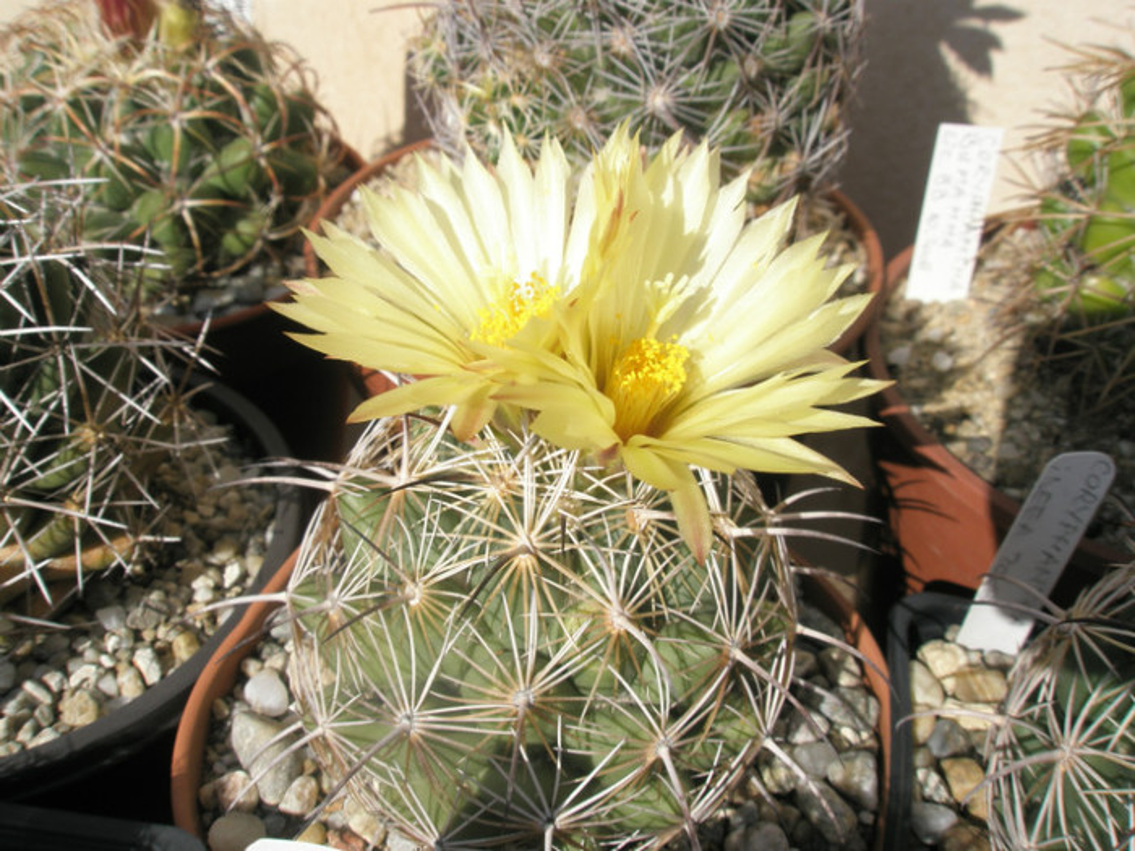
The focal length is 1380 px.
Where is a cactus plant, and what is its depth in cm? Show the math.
Location: (560, 495)
Edge pixels: (501, 840), (628, 130)
Size in the image = sqrt((628 - 501)^2 + (840 - 130)^2) = 721 px
Physical size ≈ 9.2 cm
Depth = focal length * physical size / size in the image = 1380 * 9.2 / 721 = 17.6 cm
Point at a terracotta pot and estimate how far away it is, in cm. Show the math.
Location: (258, 615)
Edge pixels: (185, 707), (886, 678)
Size in the image = sqrt((886 - 185)^2 + (707 - 678)^2) = 702 px
Physical size ≈ 11.3 cm
Depth = focal length * physical size / size in the image = 1380 * 11.3 / 702 = 22.2 cm
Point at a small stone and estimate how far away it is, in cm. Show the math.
Location: (265, 754)
Edge pixels: (242, 712), (284, 791)
Size in the image = sqrt((284 - 242)^2 + (791 - 712)^2) = 89 px
Physical size ≈ 1.4 cm
Depth = focal length * physical size / size in the image = 1380 * 1.4 / 89 = 21.7 cm
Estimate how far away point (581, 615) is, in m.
0.172
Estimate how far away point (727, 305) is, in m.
0.179
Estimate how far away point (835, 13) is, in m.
0.279
